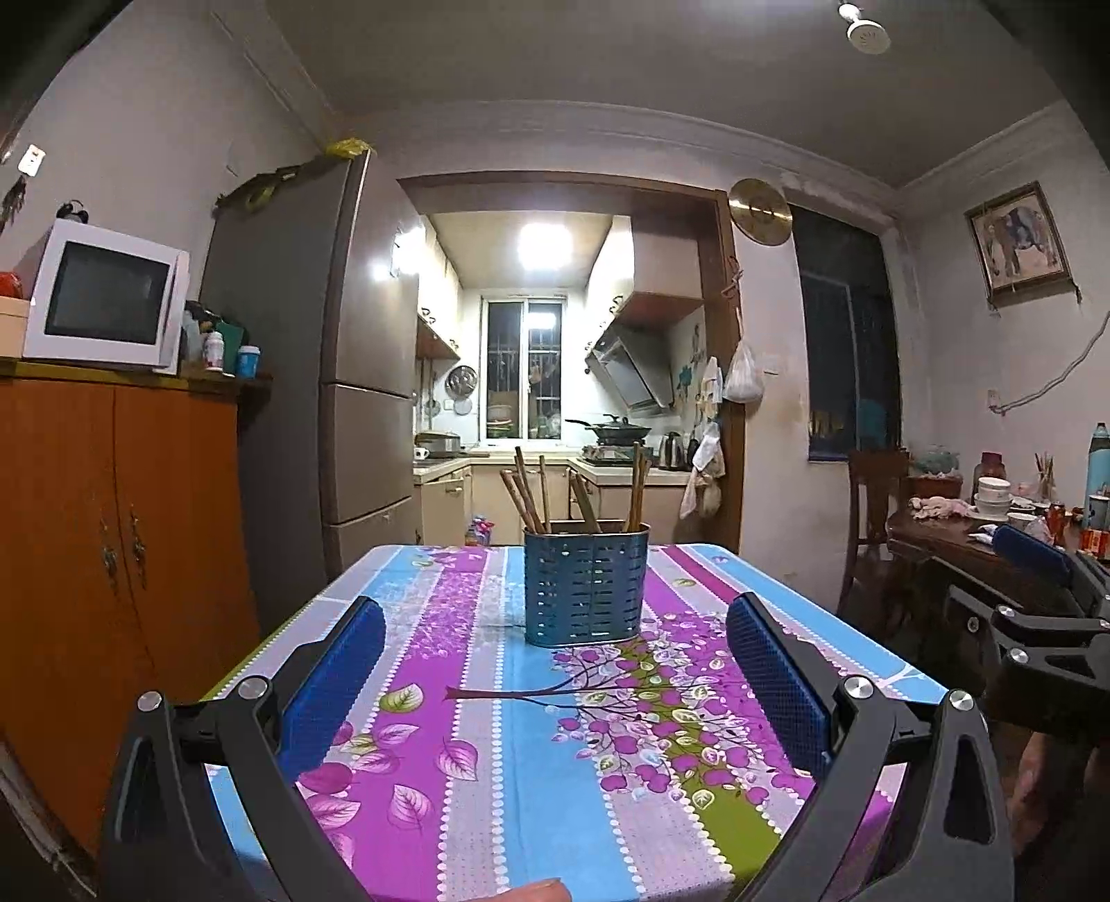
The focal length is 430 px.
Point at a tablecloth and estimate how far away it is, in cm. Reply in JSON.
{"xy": [486, 798], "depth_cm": 23.7}
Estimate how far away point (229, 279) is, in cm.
91.9
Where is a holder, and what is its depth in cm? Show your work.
Pixel: (587, 587)
Endpoints: (525, 584), (643, 584)
Size in pixels = 643 − 525 = 118 px
Actual size ≈ 13.9 cm
Depth = focal length × actual size / size in pixels = 430 × 13.9 / 118 = 50.7 cm
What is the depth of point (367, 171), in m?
0.883
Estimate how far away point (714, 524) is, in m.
1.830
